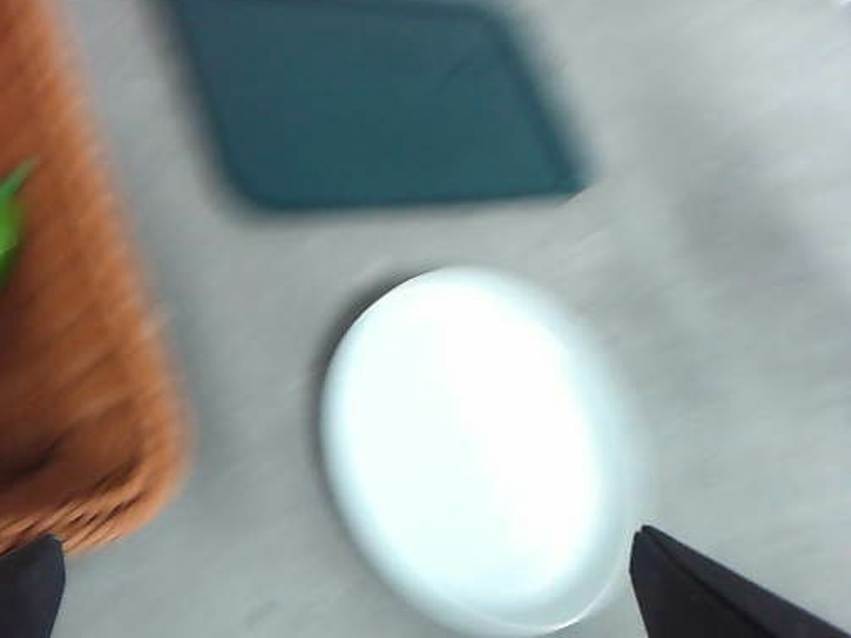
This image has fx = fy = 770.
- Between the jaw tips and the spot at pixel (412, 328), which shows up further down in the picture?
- the jaw tips
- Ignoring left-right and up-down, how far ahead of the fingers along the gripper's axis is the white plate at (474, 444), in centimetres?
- roughly 25.9 centimetres
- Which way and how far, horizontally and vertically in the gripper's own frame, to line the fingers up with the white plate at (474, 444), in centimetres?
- 6.4 centimetres right, then 10.8 centimetres down
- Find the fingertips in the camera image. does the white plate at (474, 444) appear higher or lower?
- higher
